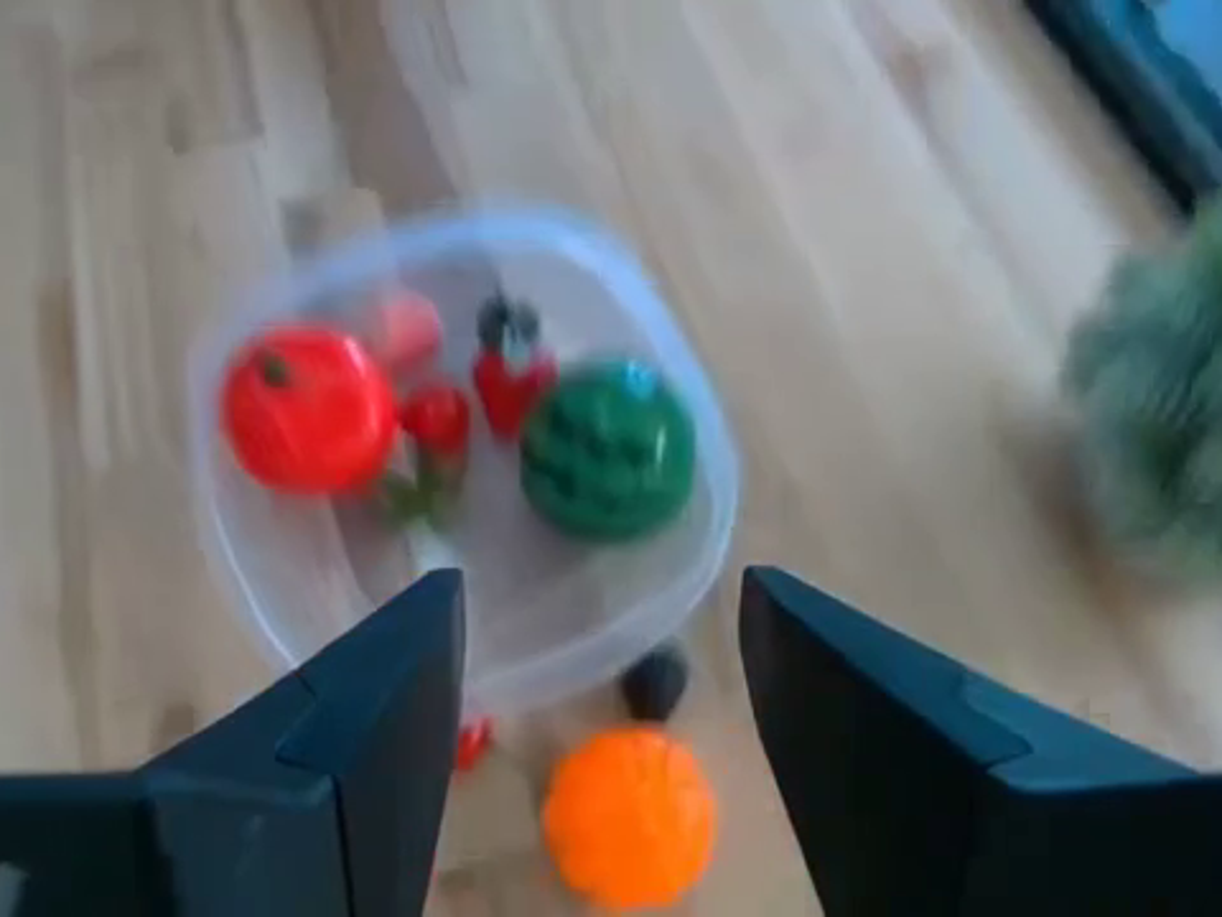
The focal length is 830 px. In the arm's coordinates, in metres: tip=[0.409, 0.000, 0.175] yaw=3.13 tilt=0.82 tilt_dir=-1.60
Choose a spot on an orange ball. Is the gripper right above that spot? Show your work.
Orange ball: pixel (632, 813)
Going straight down, the gripper lands at: (551, 764)
Offset right in the image ≈ 0.023 m
Offset up in the image ≈ -0.018 m
Image right, in the arm's axes = (cos(yaw), sin(yaw)) = (cos(3.13), sin(3.13)) = (-1.000, 0.012)
Image up, in the arm's axes = (-sin(yaw), cos(yaw)) = (-0.012, -1.000)
Move = offset right × image right + offset up × image up = 0.023 × (-1.000, 0.012) + (-0.018) × (-0.012, -1.000) = (-0.023, 0.018) m
New position = tip + move = (0.409, 0.000) + (-0.023, 0.018) = (0.386, 0.018) m
Distance to move = √((-0.023)² + 0.018²) = 0.029 m
Lined up (within 0.02 m)? 0.029 ≥ 0.02, so no
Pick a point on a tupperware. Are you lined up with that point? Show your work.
Tupperware: pixel (686, 599)
Going straight down, the gripper lands at: (551, 764)
Offset right in the image ≈ 0.049 m
Offset up in the image ≈ 0.057 m
Image right, in the arm's axes = (cos(yaw), sin(yaw)) = (cos(3.13), sin(3.13)) = (-1.000, 0.012)
Image up, in the arm's axes = (-sin(yaw), cos(yaw)) = (-0.012, -1.000)
Move = offset right × image right + offset up × image up = 0.049 × (-1.000, 0.012) + 0.057 × (-0.012, -1.000) = (-0.050, -0.056) m
New position = tip + move = (0.409, 0.000) + (-0.050, -0.056) = (0.359, -0.056) m
Distance to move = √((-0.050)² + (-0.056)²) = 0.075 m
Lined up (within 0.02 m)? 0.075 ≥ 0.02, so no
